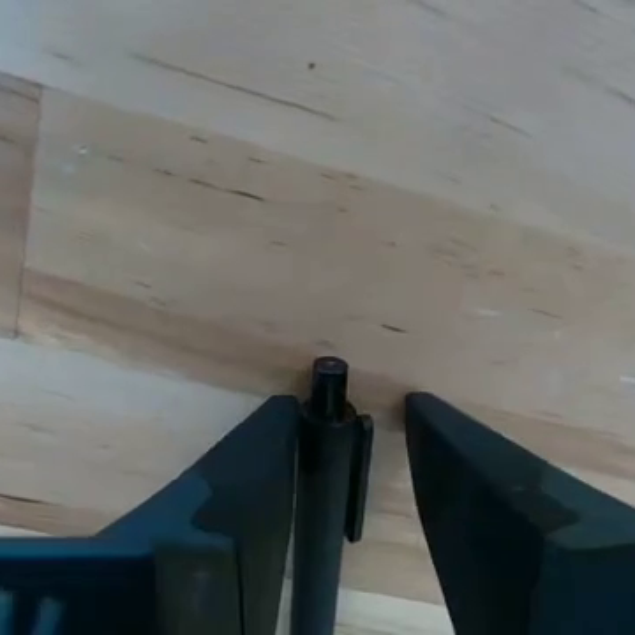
What translation of the gripper, in its own frame, lands the fingertips on the black pen @ <325, 477>, in inches? Reply in plain English.

For the jaws to reach the black pen @ <325, 477>, they need to travel 0.3 in to the left, 0.2 in down and 0.5 in back.

